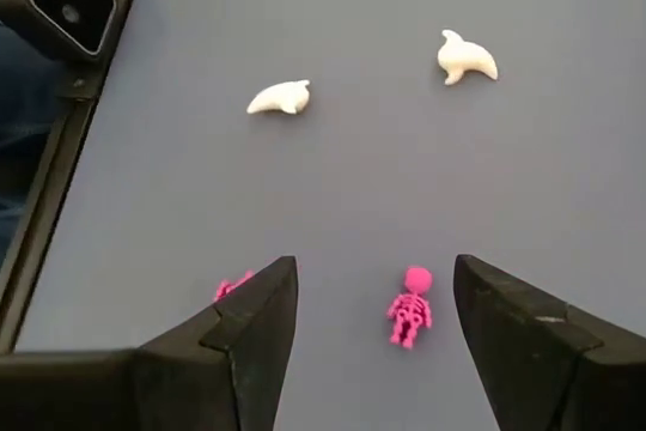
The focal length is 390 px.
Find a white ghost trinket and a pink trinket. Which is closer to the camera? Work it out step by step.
White ghost trinket: at (462, 55), depth: about 19.8 cm
Pink trinket: at (408, 311), depth: about 16.7 cm
Depths: 16.7 < 19.8
Closer: pink trinket
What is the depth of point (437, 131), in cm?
19.9
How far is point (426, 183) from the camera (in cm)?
19.2
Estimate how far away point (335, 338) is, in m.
0.177
